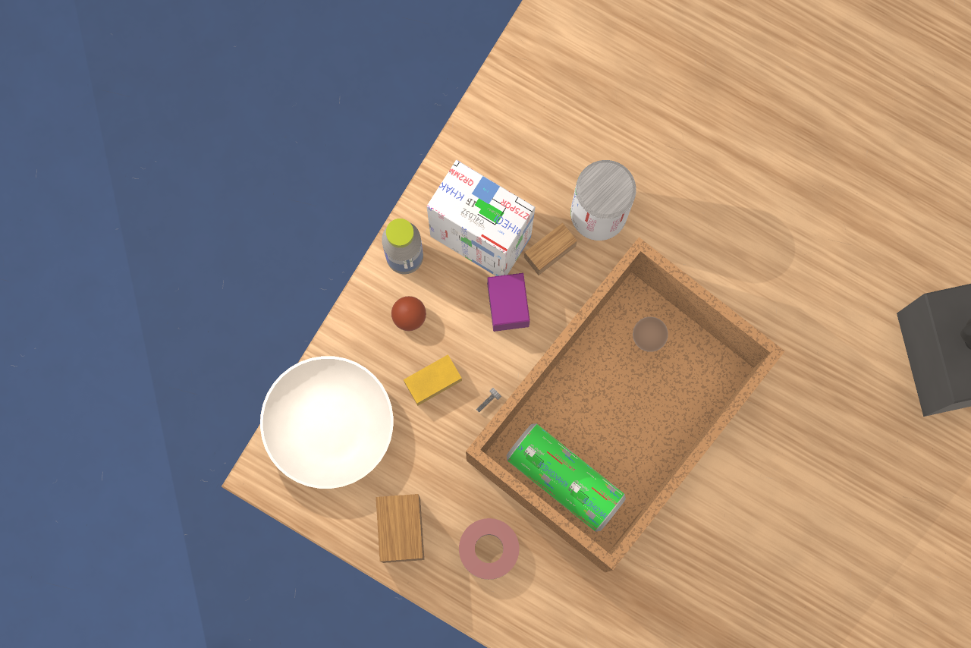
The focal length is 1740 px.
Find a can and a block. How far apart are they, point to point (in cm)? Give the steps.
Can: pixel (602, 199), depth ≈ 189.5 cm
Block: pixel (432, 380), depth ≈ 196.0 cm
Gap in the image plane ≈ 27.4 cm
Depth gap = 196.0 - 189.5 = 6.5 cm
Total distance = √(gap in the image plane² + depth gap²) = √(27.4² + 6.5²) = 28.2 cm
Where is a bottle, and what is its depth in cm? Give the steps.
Position in the image: (402, 246)
Edges: (384, 249), (421, 242)
Size in the image = √((421 - 384)² + (249 - 242)²) = 38 px
Physical size ≈ 4.2 cm
Distance = focal length · physical size / size in the image = 1740 · 4.2 / 38 = 192.3 cm
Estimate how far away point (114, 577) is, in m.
2.82
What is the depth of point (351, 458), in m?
1.96
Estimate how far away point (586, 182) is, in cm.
189.8
